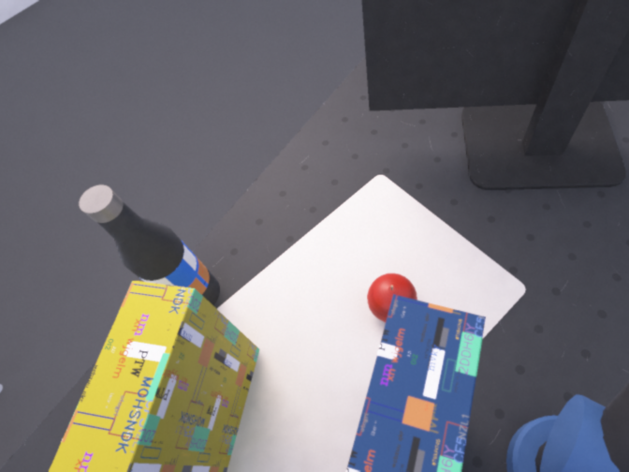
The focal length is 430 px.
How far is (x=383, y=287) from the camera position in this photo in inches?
19.89

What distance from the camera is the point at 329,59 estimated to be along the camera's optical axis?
5.908 feet

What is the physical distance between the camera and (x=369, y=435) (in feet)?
0.728

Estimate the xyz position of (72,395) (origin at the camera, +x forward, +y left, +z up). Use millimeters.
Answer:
(565, 296, -197)

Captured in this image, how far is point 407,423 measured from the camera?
22.1 cm

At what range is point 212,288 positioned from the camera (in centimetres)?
57.6

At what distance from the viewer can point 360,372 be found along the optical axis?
0.517 meters

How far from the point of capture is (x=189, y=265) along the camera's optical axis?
515 millimetres

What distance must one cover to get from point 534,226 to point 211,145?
1.332m

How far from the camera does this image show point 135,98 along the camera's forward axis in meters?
1.856

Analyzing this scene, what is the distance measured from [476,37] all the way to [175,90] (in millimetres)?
1598

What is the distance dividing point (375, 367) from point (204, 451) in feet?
0.896

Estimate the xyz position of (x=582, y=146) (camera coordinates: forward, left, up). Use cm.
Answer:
(60.7, -39.8, 13.3)

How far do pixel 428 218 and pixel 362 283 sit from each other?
0.134m

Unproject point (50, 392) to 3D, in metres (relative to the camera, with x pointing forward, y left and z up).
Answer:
(1.296, 0.739, -0.442)

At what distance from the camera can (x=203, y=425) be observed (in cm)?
42.2

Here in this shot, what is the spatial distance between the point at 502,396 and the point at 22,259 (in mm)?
1591

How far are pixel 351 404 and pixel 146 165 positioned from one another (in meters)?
1.413
